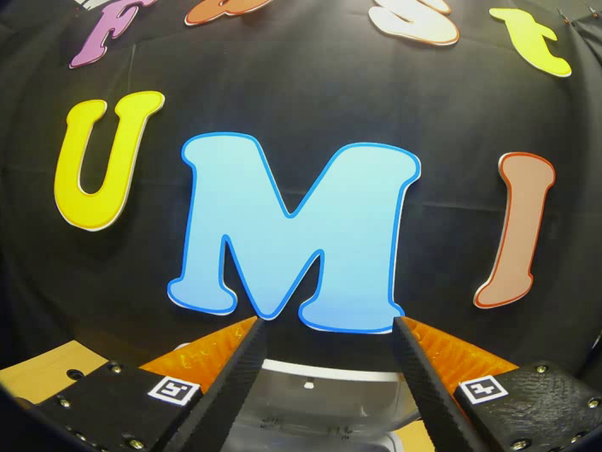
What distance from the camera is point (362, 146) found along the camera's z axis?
341 millimetres

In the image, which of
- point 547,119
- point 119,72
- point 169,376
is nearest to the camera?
point 169,376

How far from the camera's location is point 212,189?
36.4 cm

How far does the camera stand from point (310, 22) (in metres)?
0.360

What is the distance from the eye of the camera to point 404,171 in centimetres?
33.2

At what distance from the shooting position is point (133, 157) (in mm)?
387

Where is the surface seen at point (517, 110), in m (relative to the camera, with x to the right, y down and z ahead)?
(0.372, -0.222, 0.315)

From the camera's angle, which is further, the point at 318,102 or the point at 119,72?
the point at 119,72

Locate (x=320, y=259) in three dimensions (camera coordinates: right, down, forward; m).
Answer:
(0.025, 0.049, 0.345)

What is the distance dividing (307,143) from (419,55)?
271 mm

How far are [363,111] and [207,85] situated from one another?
0.263 m

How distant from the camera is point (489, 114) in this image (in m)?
0.322

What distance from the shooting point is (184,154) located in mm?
370

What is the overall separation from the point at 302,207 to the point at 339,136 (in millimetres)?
123

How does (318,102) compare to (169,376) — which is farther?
(318,102)

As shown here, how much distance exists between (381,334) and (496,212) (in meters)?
0.272

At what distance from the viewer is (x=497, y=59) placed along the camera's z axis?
0.317 m

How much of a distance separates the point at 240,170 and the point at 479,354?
349mm

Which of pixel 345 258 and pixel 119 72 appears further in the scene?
pixel 119 72

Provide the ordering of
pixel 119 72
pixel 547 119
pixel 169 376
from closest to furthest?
pixel 169 376 → pixel 547 119 → pixel 119 72

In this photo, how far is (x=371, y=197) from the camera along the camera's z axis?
337 mm

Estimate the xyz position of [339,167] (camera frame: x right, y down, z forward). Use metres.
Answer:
(0.050, -0.087, 0.343)

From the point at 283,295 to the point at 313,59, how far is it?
40.9cm
